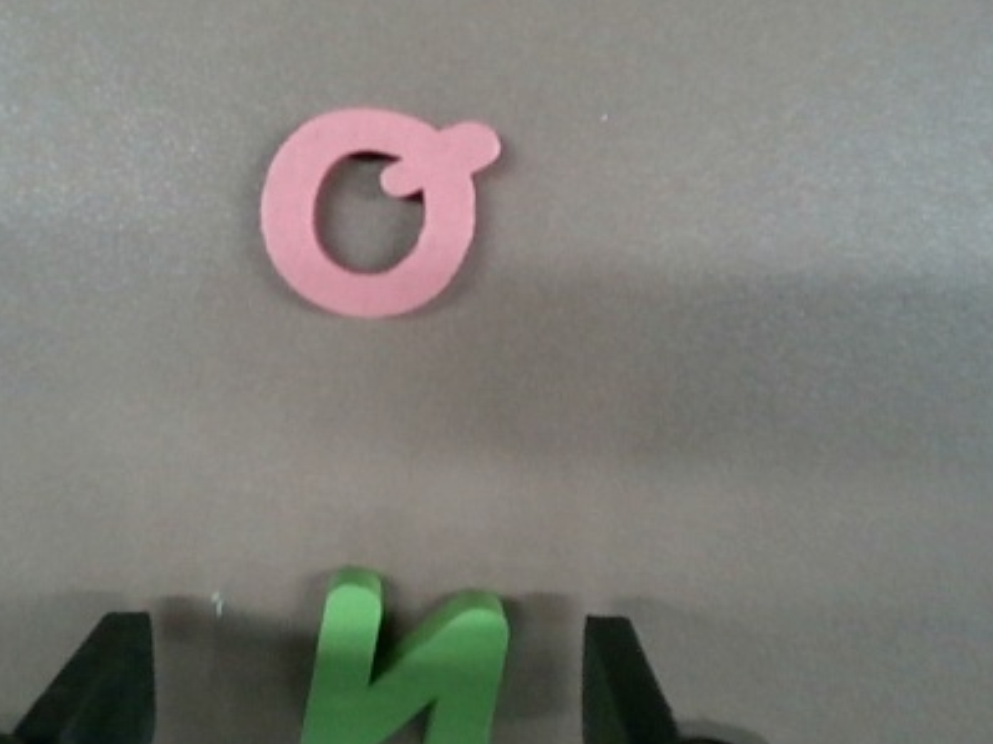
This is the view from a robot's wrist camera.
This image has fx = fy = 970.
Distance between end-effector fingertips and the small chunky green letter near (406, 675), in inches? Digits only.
0.6
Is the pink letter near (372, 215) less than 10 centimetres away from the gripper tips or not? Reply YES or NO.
YES
